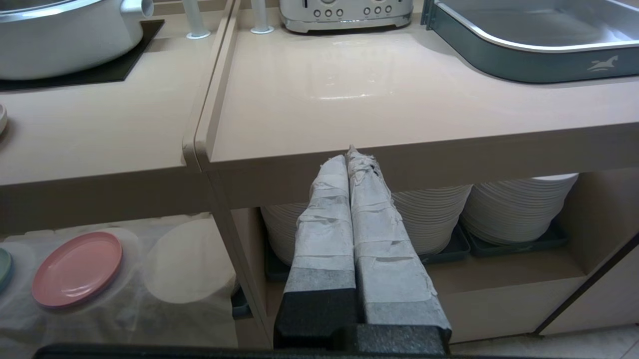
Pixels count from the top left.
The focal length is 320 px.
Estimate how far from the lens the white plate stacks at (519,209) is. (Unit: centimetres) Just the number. 76.1
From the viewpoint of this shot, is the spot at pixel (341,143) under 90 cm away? yes
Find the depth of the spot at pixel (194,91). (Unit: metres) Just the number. 0.562
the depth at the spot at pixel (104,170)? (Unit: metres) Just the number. 0.416
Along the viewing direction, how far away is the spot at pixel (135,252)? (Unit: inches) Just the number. 31.9
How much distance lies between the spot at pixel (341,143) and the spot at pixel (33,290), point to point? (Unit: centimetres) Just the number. 80.4
